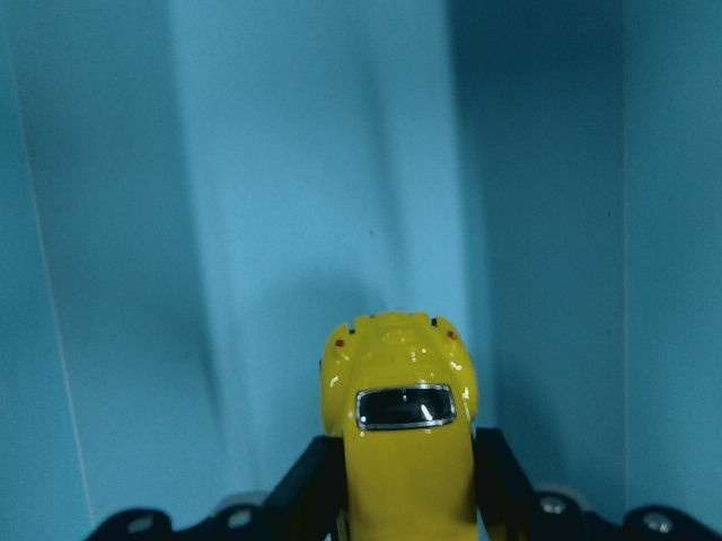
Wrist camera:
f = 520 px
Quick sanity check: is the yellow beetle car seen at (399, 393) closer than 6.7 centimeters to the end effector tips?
yes
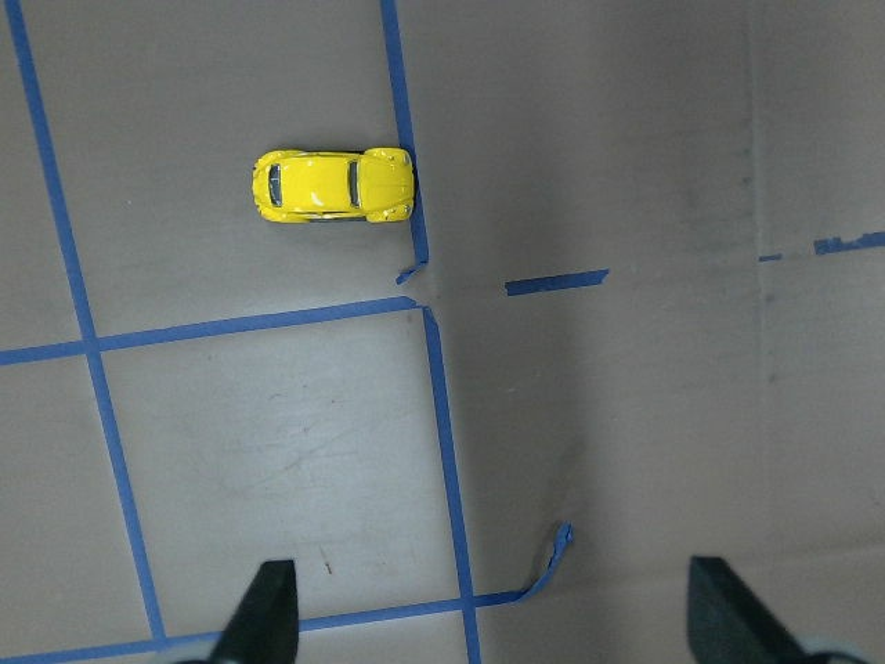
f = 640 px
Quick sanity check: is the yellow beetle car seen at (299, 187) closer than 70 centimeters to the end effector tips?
yes
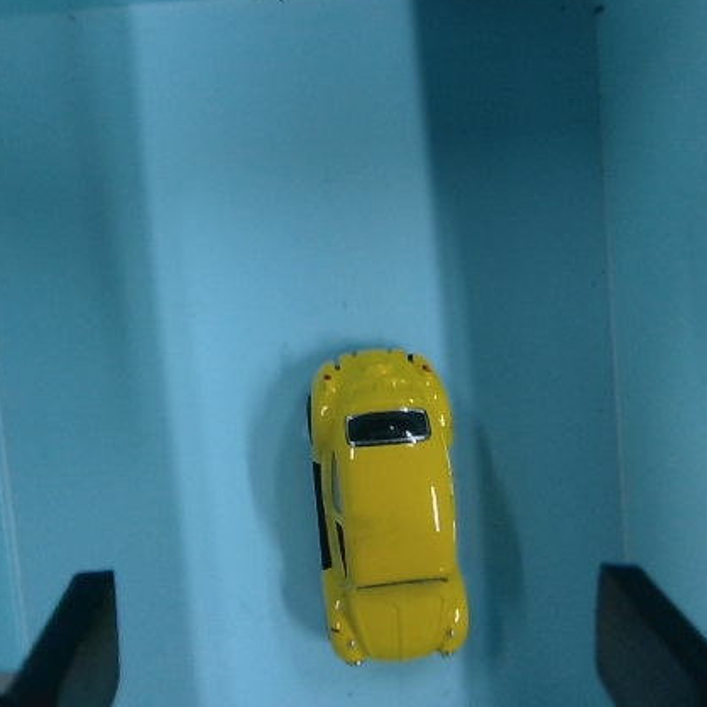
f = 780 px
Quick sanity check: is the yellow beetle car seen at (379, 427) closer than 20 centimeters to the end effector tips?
yes
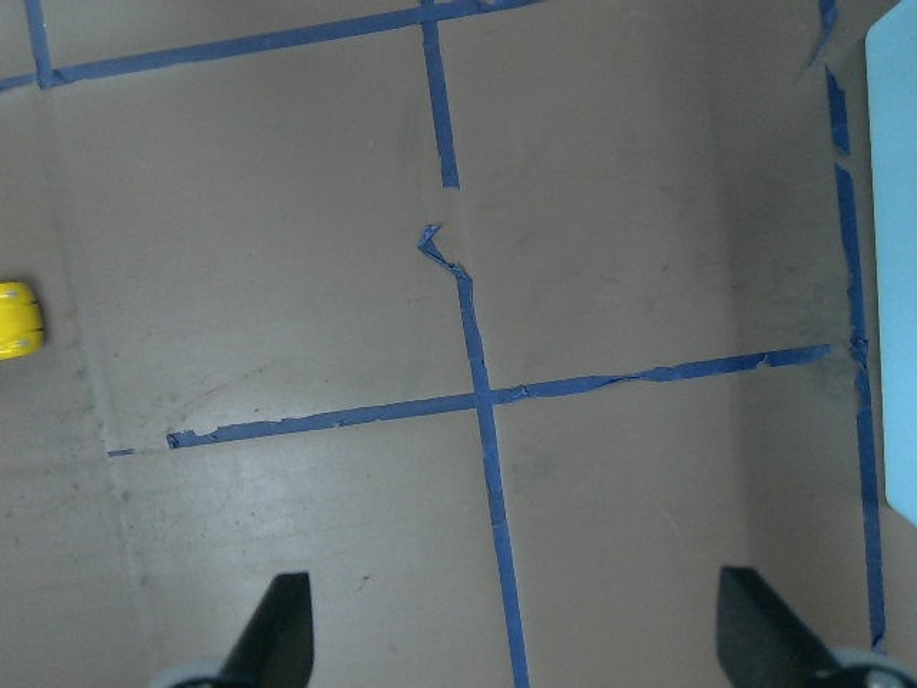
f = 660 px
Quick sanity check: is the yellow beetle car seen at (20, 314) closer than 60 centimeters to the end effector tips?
yes
